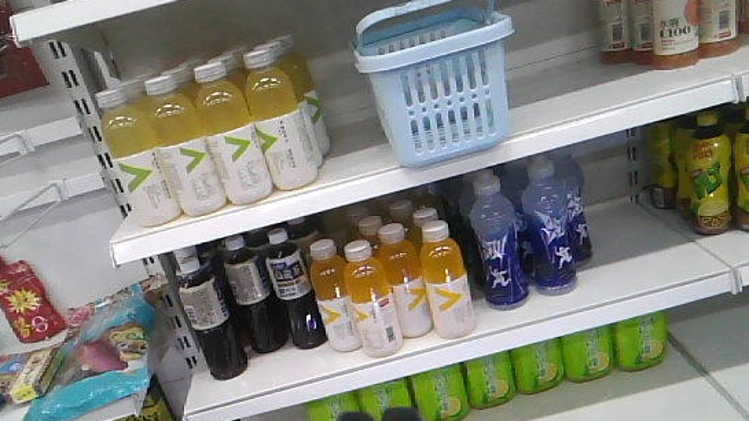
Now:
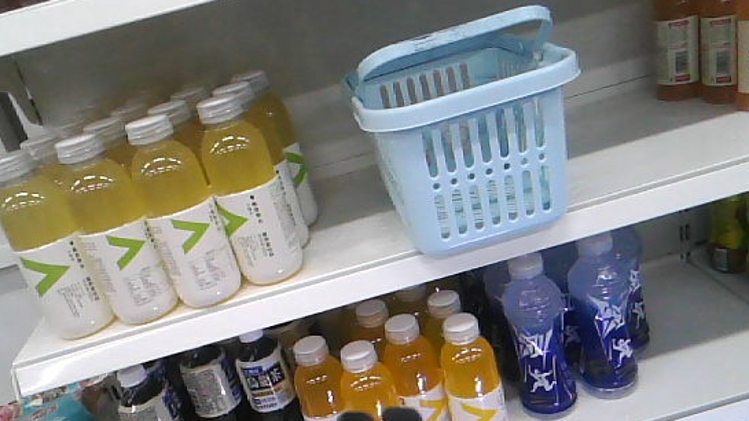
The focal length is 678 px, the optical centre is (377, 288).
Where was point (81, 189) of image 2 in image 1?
[162, 114]
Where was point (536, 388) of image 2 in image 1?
[495, 284]
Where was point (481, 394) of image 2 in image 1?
[450, 280]
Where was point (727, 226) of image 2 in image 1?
[662, 169]
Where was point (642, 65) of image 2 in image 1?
[591, 37]
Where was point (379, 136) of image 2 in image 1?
[371, 77]
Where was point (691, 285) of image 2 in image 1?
[634, 218]
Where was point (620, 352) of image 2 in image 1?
[561, 257]
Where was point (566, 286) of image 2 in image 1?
[521, 207]
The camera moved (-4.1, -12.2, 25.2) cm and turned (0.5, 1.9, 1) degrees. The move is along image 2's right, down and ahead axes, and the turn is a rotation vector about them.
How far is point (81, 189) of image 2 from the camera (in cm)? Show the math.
In image 1: (162, 114)
Lens distortion: small
Corrected for the turn = (162, 114) rotated by (-0.5, -1.9, -1) degrees = (134, 122)
Shift in y = 122 - 189 = -67 px
Pixels from centre = 122 - 288 = -166 px
Depth = (focal length · move down - pixels from centre · move ahead) / shift = (678 · (-12.2) - (-166) · 25.2) / (-67) = (-8271.6 - (-4183.2)) / (-67) = -4088.4 / (-67) = 61.0 cm
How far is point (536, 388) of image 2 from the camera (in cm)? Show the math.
In image 1: (495, 284)
Lens distortion: small
Corrected for the turn = (495, 284) rotated by (-0.5, -1.9, -1) degrees = (472, 288)
Shift in y = 288 - 388 = -100 px
Pixels from centre = 288 - 288 = 0 px
Depth = (focal length · move down - pixels from centre · move ahead) / shift = (678 · (-12.2) - 0 · 25.2) / (-100) = (-8271.6 - 0) / (-100) = -8271.6 / (-100) = 82.7 cm
